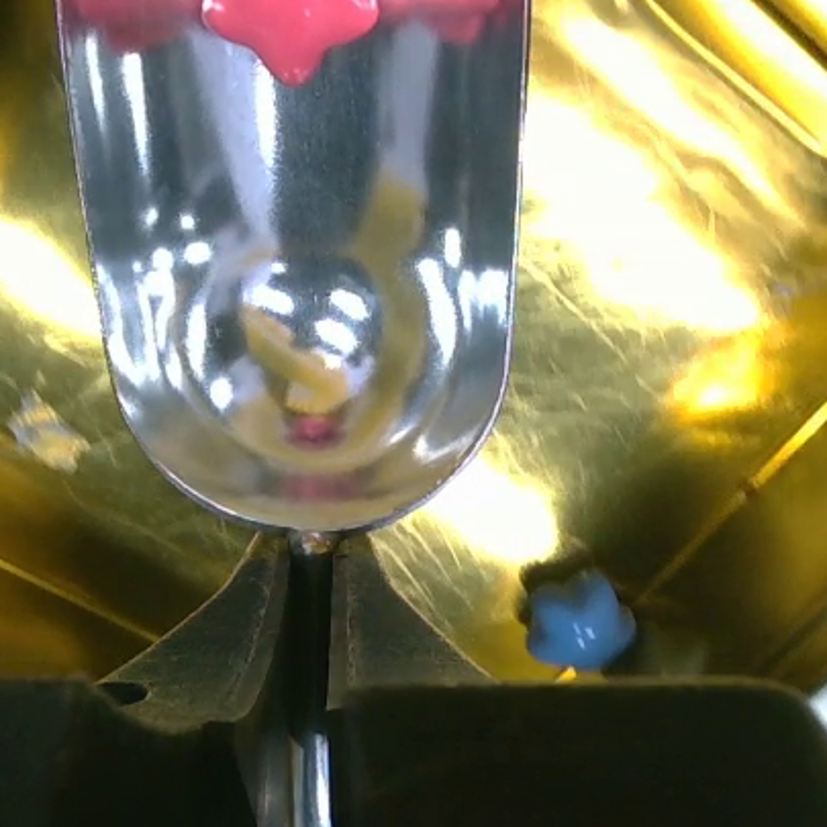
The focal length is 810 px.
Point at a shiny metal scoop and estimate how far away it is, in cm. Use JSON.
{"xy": [303, 241], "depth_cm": 11.0}
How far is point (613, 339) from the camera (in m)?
0.157
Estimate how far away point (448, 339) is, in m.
0.116
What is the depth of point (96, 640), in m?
0.171
